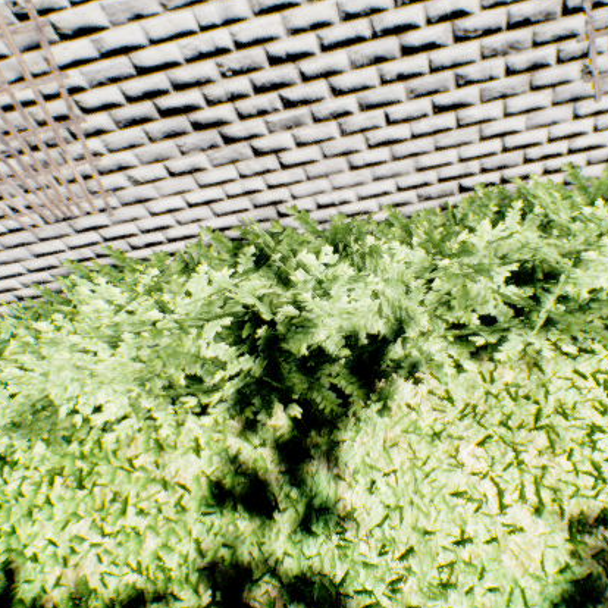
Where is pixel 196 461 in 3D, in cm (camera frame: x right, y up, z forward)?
(-70, -103, 322)

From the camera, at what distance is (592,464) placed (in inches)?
104

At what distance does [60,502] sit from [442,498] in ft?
8.55

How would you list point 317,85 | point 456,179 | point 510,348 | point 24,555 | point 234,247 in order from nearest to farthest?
point 317,85, point 510,348, point 456,179, point 234,247, point 24,555

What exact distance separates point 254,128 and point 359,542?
2.44 metres

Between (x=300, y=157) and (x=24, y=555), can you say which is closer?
(x=300, y=157)

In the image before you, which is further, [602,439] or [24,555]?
[24,555]

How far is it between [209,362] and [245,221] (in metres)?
0.86

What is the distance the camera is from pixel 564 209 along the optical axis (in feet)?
8.12

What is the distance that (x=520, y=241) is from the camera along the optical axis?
2537 millimetres

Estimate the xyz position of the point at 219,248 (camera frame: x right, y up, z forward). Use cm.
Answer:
(-56, 38, 321)

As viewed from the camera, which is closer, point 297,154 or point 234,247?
point 297,154

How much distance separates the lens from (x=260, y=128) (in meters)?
2.53

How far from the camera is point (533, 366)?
2.94 m

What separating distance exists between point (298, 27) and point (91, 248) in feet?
6.46

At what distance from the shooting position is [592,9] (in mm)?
2062

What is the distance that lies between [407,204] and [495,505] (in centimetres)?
187

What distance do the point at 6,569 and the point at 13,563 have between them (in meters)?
0.06

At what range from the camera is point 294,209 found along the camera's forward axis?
2.73m

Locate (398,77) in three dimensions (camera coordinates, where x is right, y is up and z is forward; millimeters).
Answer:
(487, 1166, 2312)

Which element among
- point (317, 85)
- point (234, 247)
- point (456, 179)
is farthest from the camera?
point (234, 247)

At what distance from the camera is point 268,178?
2779 mm

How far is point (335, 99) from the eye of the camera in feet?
7.88
